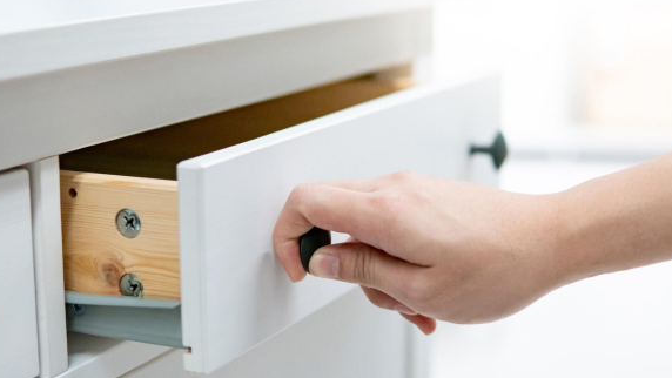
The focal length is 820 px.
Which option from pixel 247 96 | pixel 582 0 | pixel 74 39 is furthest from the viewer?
pixel 582 0

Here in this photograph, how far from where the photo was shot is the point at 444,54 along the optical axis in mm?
2024

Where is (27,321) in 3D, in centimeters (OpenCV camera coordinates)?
(-14, 6, 38)

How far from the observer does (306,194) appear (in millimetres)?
400

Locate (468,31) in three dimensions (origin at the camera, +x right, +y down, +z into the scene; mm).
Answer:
(325, -388, 2034)

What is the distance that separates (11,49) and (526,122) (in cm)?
187

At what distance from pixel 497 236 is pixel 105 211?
20cm

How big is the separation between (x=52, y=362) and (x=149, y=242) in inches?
2.9

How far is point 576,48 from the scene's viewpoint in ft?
6.82

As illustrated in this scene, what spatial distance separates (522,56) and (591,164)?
32 centimetres

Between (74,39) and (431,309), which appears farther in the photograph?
(431,309)

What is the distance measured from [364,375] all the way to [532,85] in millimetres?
1497

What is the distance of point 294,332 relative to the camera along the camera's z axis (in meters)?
0.58

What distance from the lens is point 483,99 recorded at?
67 cm

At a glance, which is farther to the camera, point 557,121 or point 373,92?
point 557,121

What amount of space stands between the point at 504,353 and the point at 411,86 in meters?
1.22

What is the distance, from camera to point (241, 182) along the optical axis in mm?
377

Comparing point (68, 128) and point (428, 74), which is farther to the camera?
point (428, 74)

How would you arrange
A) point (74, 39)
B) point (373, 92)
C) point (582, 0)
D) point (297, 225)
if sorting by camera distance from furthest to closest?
point (582, 0) → point (373, 92) → point (297, 225) → point (74, 39)

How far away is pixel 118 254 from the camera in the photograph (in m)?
0.40

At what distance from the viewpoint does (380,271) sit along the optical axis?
1.41 feet

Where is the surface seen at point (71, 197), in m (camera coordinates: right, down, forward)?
(-0.13, 0.00, 0.41)

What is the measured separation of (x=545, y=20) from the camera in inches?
80.1
